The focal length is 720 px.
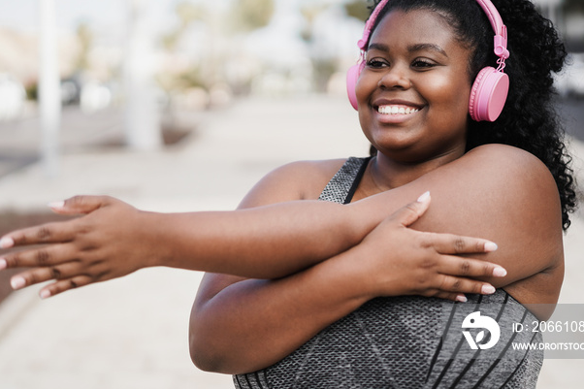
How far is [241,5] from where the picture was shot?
191 ft

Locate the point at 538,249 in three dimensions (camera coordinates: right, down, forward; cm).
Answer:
(51, 11, 150)

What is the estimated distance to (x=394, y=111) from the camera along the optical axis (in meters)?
1.58

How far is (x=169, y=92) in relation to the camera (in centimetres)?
2343

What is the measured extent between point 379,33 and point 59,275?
0.85m

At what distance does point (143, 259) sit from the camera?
128 centimetres

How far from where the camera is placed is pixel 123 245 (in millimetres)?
1253

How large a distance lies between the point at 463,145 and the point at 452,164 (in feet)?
0.69

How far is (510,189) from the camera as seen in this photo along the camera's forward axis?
146 cm

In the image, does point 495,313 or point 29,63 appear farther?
point 29,63

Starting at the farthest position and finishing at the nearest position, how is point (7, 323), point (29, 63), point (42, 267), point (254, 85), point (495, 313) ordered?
point (29, 63) > point (254, 85) > point (7, 323) > point (495, 313) > point (42, 267)

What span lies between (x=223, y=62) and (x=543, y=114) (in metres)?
44.5

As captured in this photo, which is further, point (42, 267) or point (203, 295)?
point (203, 295)

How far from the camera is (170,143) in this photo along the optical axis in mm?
17417

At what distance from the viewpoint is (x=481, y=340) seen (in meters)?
1.43

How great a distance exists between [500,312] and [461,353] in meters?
0.13

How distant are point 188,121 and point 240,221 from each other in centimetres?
2446

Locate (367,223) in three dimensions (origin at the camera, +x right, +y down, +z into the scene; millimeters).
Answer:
(154, 59, 1481)

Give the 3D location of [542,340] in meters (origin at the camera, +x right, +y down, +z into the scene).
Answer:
(0.58, 0.34, 1.68)

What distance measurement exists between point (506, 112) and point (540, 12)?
349 mm

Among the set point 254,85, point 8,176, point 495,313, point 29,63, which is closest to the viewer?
point 495,313

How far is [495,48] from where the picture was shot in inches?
63.5

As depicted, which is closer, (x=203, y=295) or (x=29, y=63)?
(x=203, y=295)
